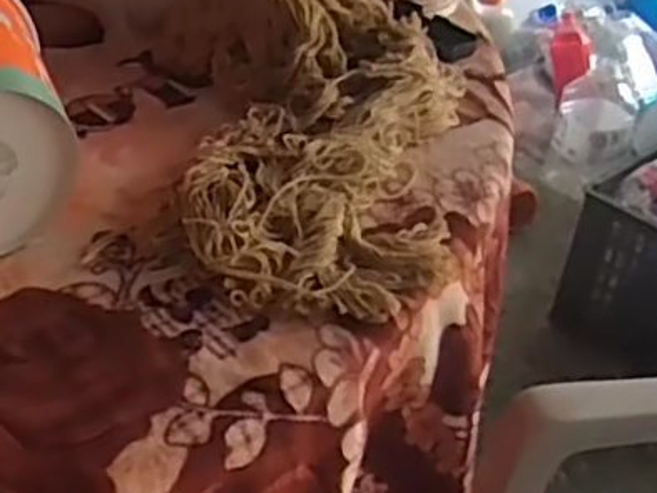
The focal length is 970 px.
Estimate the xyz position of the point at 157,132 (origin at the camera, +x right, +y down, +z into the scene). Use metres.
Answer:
(-0.137, -0.091, 0.766)

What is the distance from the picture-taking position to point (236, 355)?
570 millimetres

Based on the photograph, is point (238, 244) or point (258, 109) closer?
point (238, 244)

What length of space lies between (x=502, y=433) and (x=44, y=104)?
471 millimetres

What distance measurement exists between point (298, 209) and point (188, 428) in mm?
186

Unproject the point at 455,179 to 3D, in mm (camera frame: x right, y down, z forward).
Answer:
(95, -52, 750)

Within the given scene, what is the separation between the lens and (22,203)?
0.619m

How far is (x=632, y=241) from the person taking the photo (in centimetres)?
164.6

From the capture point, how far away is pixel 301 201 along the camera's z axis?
0.656 m

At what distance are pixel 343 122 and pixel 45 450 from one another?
36.2 centimetres

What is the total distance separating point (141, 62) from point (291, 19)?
0.166m

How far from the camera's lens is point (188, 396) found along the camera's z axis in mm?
540

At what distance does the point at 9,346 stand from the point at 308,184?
0.745 feet

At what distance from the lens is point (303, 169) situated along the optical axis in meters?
0.678

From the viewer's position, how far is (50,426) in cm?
51.3

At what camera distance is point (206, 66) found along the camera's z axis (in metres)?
0.829

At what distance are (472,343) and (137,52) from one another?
1.363 feet

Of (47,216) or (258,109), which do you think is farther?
(258,109)

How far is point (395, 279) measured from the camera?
2.077ft

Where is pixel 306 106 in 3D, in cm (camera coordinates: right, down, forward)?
(-1.8, -11.1, 76.1)
